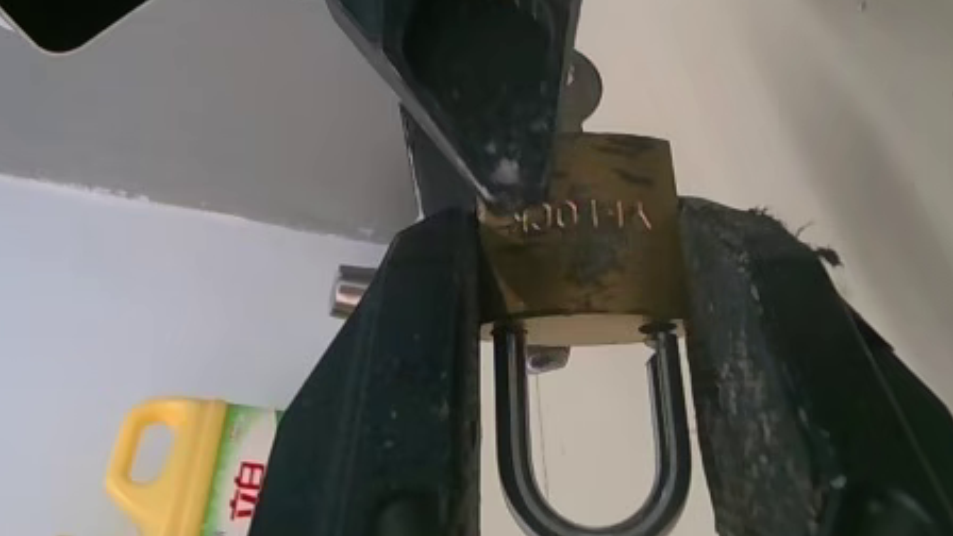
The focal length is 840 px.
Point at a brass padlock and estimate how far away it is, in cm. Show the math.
Position in the image: (583, 264)
Edge pixels: (571, 135), (590, 343)
Apparent size = √((590 − 571)² + (343 − 135)²) = 209 px
Real size ≈ 2.4 cm
Depth = focal length × real size ÷ apparent size = 840 × 2.4 ÷ 209 = 9.6 cm
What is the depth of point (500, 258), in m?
0.09
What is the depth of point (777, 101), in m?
0.25
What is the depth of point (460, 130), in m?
0.09
